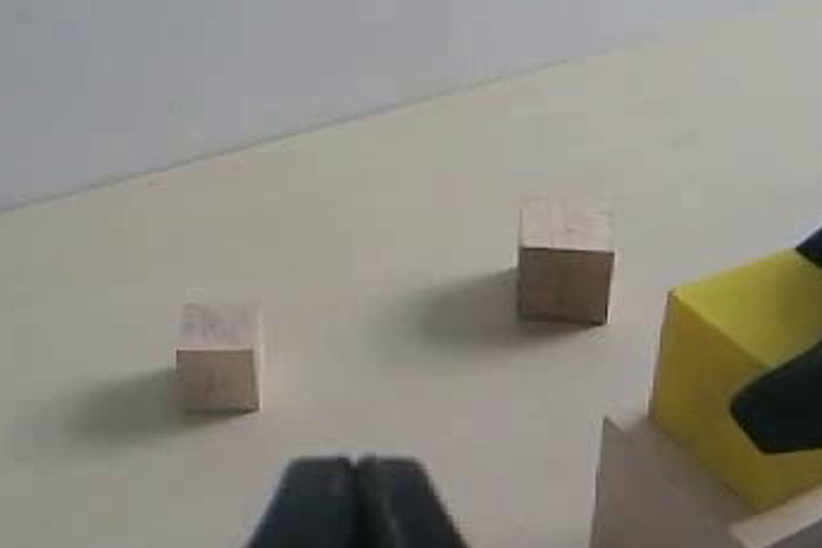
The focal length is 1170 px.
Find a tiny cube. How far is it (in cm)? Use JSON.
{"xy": [218, 339], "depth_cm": 57.5}
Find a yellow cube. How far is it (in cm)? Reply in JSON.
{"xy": [746, 320], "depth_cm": 40.6}
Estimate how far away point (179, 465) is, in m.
0.561
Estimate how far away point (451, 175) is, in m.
0.773
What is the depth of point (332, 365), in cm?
61.6
